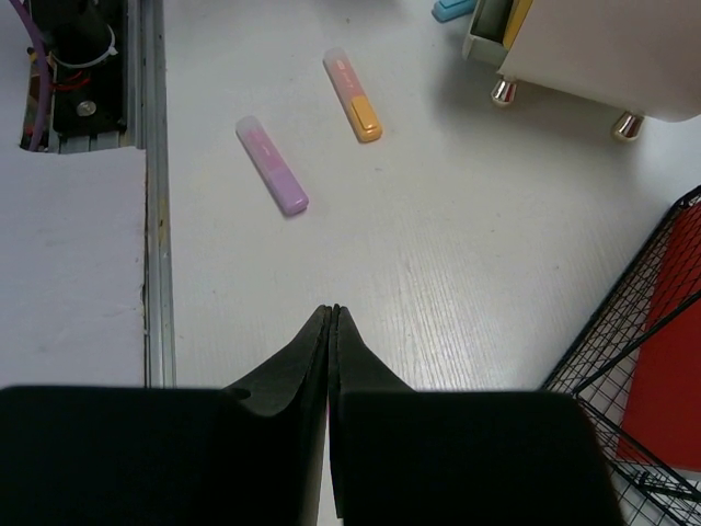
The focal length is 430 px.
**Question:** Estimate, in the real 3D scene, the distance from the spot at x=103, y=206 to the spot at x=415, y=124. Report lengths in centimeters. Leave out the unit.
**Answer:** 31.5

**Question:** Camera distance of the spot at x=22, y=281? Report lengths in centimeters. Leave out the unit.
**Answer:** 37.9

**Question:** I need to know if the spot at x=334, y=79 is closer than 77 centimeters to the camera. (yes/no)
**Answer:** Yes.

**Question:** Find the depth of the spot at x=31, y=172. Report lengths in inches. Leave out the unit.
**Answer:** 16.4

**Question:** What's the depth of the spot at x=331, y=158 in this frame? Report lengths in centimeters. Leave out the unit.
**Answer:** 42.3

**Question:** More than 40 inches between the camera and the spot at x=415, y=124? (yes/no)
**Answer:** No.

